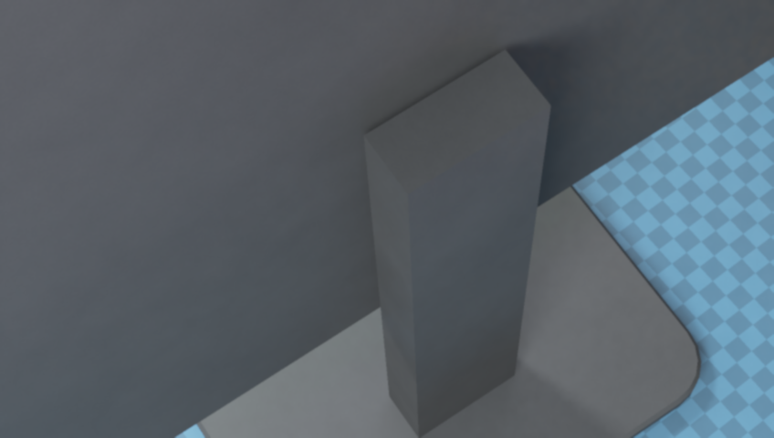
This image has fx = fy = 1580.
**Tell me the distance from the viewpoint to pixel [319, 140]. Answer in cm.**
approximately 48.8cm

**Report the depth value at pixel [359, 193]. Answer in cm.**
approximately 53.9cm

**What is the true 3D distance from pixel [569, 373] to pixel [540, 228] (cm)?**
approximately 7.6cm

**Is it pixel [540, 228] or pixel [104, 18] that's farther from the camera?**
pixel [540, 228]

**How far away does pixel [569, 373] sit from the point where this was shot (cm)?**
approximately 74.8cm

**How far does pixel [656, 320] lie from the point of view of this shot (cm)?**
approximately 75.8cm

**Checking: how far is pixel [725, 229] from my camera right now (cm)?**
approximately 78.7cm

